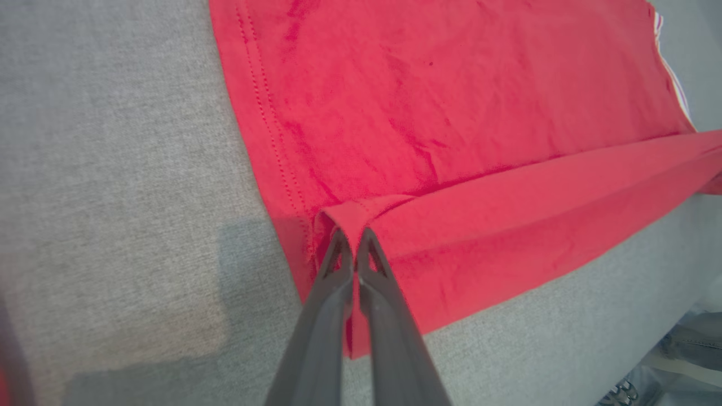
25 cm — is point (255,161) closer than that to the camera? yes
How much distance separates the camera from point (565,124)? Point (565,124) lies at roughly 0.191 m from the camera.
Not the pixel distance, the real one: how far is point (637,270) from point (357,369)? The Euclidean distance from point (637,270) to point (357,369) measures 0.262 m.
